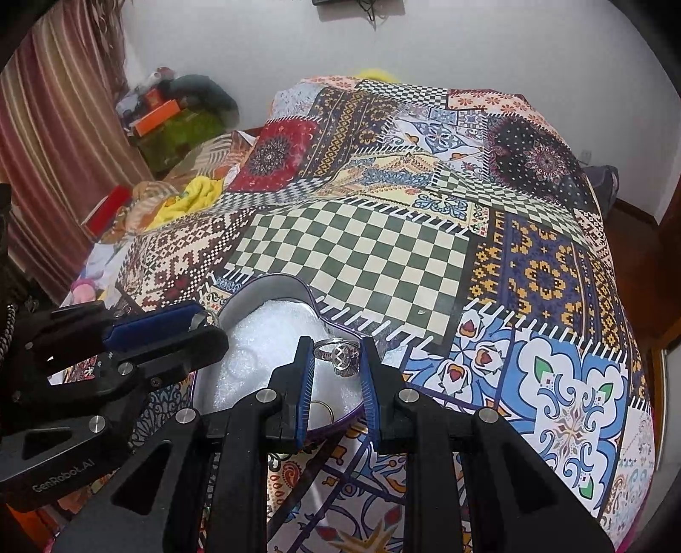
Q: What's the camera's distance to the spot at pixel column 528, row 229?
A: Approximately 192 mm.
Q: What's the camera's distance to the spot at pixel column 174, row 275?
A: Approximately 247 mm.
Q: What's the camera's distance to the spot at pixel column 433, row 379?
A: Approximately 142 mm.
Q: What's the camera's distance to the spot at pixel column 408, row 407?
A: Approximately 71 mm.
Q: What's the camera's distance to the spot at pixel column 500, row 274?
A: Approximately 173 mm.
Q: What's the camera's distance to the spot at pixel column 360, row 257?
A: Approximately 204 mm.
